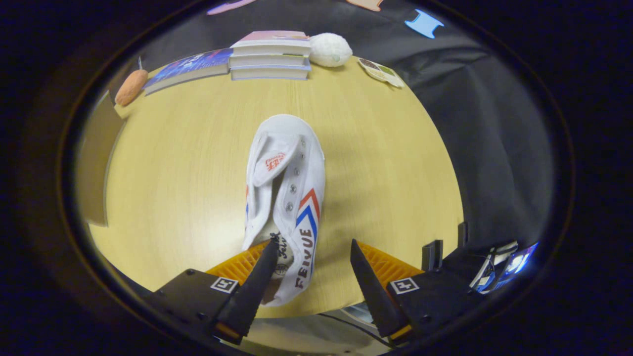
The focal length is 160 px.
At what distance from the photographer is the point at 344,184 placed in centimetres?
23.2

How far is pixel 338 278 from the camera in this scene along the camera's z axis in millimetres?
185

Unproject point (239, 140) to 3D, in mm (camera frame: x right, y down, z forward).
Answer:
(-120, -75, 211)

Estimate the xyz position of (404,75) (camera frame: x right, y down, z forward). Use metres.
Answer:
(0.425, -0.629, 0.548)

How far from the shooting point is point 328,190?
0.22 m

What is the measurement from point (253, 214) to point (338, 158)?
6.29 inches

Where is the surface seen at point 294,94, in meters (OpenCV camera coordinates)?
(-0.050, -0.202, 0.270)

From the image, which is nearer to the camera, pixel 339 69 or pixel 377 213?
pixel 377 213

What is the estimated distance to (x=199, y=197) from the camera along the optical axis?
0.17 m

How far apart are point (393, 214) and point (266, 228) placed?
194 millimetres

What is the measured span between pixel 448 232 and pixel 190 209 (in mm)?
483

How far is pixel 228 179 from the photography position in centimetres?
19.1

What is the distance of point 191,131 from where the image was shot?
19.2 centimetres

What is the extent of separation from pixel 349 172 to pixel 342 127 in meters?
0.10

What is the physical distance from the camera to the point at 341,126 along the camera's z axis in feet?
0.88

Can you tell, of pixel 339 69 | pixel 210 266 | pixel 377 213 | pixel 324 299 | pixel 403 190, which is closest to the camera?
pixel 210 266

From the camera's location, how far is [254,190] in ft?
0.44

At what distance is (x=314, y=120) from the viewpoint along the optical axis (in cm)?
25.7

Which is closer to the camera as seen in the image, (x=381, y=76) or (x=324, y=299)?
(x=324, y=299)

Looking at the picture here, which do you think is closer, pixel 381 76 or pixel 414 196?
pixel 414 196

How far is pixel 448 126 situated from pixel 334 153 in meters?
0.85

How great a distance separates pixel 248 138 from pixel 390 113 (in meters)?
0.32

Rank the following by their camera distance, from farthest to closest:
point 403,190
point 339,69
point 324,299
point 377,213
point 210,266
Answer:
point 339,69 > point 403,190 > point 377,213 > point 324,299 > point 210,266
